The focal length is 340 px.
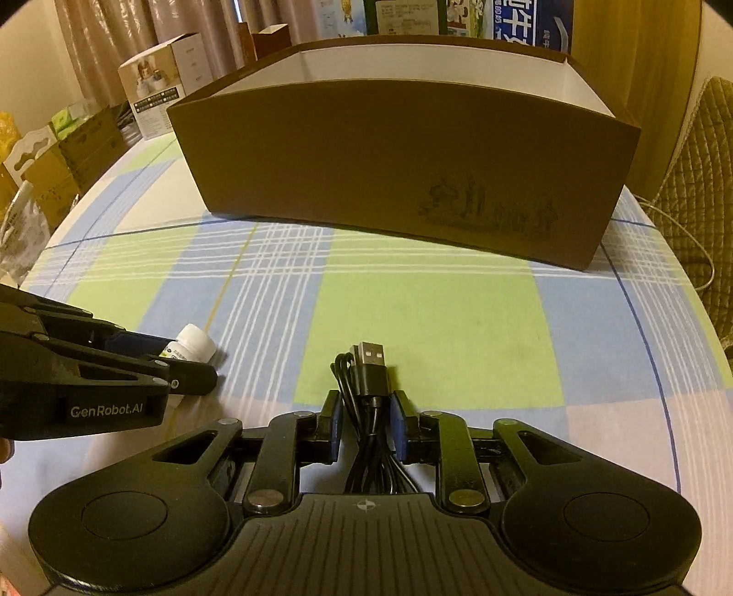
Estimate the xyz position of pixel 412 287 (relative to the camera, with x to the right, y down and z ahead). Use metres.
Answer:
(0.030, -0.020, 0.221)

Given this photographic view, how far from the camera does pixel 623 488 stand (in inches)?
1.92

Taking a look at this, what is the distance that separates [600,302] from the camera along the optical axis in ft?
0.643

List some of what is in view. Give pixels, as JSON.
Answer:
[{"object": "white cord", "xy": [709, 259]}, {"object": "coiled black USB cable", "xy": [367, 372]}]

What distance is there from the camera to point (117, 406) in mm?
93

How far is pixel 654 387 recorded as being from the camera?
152 mm

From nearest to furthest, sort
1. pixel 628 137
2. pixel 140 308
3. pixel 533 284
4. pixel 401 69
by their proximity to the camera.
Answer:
pixel 628 137 < pixel 533 284 < pixel 140 308 < pixel 401 69

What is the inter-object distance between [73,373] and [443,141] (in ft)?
0.688

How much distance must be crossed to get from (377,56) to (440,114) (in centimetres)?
26.6

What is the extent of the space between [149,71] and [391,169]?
573 millimetres

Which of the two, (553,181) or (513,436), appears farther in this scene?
(553,181)

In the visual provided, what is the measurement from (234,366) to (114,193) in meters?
0.428

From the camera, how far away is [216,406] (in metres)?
0.181

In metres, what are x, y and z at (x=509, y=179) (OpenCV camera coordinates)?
(0.087, -0.084, 0.182)

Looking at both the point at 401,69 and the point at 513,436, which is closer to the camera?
the point at 513,436

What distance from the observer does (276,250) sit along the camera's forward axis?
26.1cm

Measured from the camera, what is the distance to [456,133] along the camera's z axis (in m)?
0.171

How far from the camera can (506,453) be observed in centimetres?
7.4
